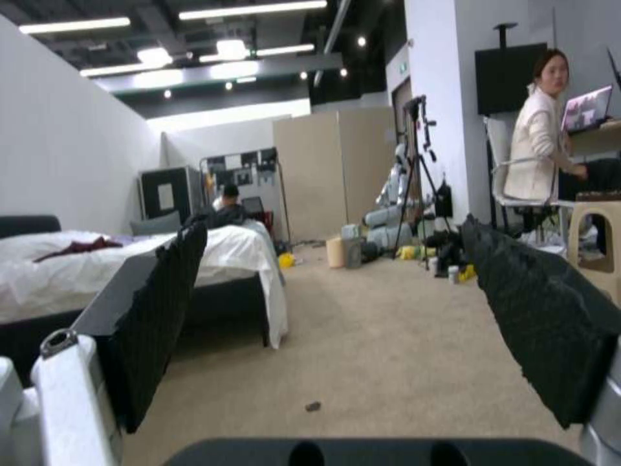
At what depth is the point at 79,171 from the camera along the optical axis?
3580 millimetres

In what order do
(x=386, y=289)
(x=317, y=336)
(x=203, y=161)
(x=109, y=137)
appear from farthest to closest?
(x=203, y=161) → (x=109, y=137) → (x=386, y=289) → (x=317, y=336)

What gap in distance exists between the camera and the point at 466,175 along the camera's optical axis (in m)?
3.93

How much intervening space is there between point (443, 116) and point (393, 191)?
1044 mm

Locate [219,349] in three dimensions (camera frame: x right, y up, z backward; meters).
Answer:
(-0.576, -0.546, -1.971)

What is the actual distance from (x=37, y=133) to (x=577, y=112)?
187.24 inches

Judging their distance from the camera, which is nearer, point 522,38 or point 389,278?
point 389,278

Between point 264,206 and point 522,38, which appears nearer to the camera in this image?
point 522,38

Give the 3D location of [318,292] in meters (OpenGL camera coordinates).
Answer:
(0.064, -0.400, -2.819)

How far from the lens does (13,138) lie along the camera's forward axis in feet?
8.87

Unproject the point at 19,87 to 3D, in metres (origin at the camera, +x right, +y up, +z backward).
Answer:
(-2.650, 0.995, -2.849)

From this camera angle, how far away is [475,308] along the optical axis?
1.93 meters

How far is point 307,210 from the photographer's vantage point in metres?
6.07

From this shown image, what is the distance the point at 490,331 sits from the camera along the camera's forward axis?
163.5cm

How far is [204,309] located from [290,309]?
792 mm

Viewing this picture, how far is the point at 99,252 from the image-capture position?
1.85 meters

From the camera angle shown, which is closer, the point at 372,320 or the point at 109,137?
the point at 372,320

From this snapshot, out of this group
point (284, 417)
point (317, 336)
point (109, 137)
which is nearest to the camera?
point (284, 417)

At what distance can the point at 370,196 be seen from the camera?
6376 millimetres

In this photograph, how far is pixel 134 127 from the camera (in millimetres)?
5273

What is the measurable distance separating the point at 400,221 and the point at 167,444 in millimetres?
3642

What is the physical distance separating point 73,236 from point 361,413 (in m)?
2.44

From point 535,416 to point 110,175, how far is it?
16.038 ft
